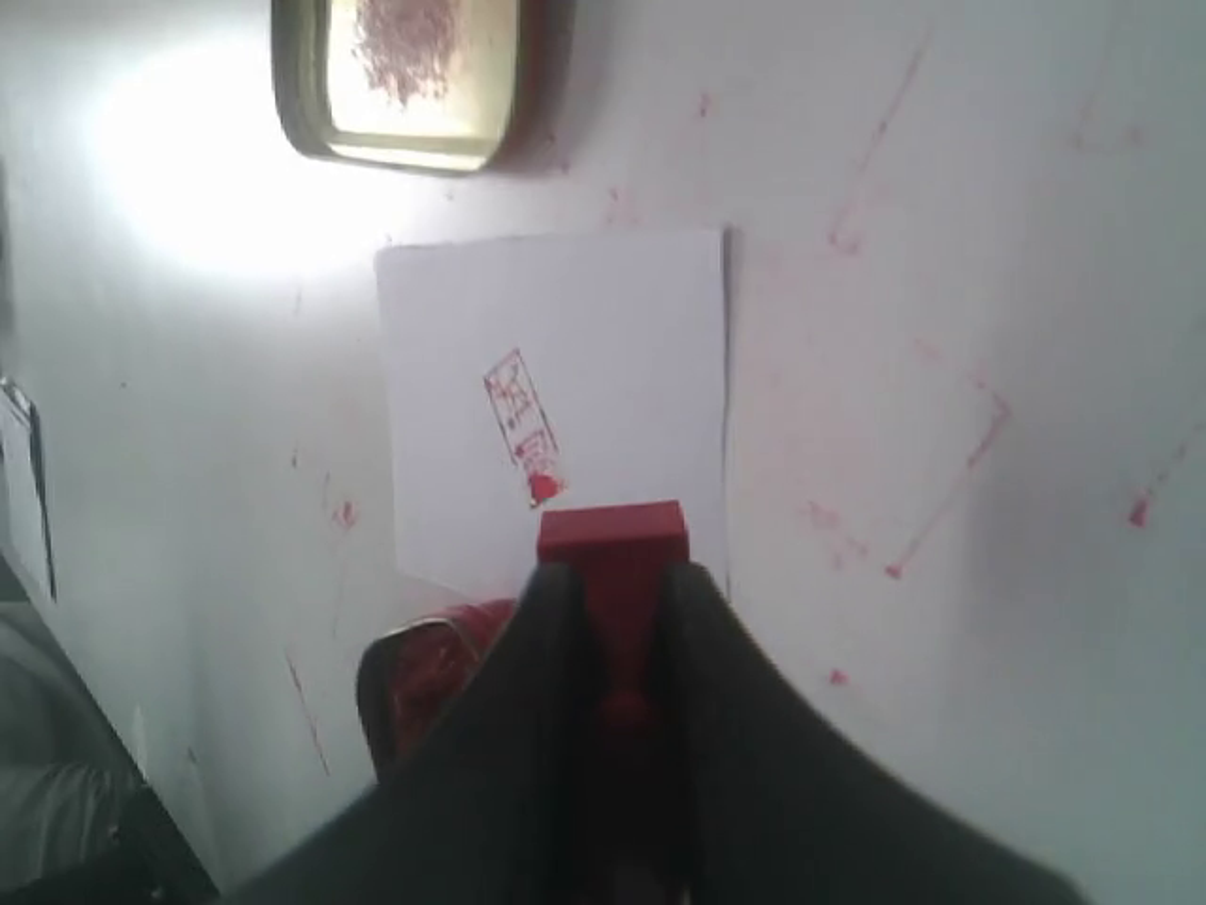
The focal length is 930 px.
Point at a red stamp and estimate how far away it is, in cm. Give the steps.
Location: (521, 419)
Edge pixels: (500, 363), (552, 497)
Size in the image = √((552 - 500)² + (497 - 363)²) = 144 px
True size ≈ 3.8 cm
Distance = focal length × true size / size in the image = 930 × 3.8 / 144 = 24.5 cm
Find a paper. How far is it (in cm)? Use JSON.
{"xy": [554, 366], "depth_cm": 22.4}
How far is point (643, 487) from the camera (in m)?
0.203
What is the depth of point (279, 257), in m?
0.331
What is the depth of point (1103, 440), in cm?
13.3
